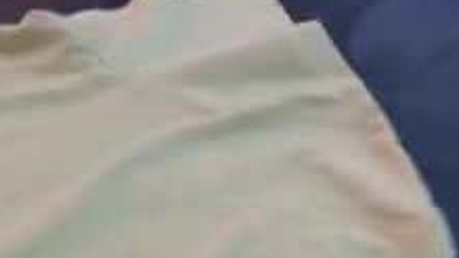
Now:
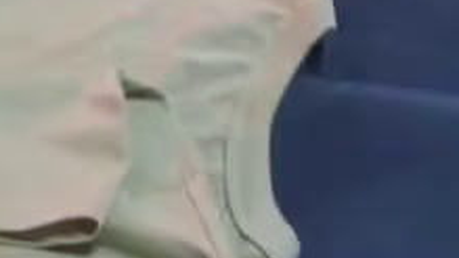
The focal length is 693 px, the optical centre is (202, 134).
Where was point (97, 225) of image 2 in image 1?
out of view
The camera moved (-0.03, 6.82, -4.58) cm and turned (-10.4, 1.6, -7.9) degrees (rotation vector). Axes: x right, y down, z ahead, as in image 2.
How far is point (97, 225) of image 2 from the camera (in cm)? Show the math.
In image 1: out of view, so can't triangulate
Depth ~ 25.5 cm
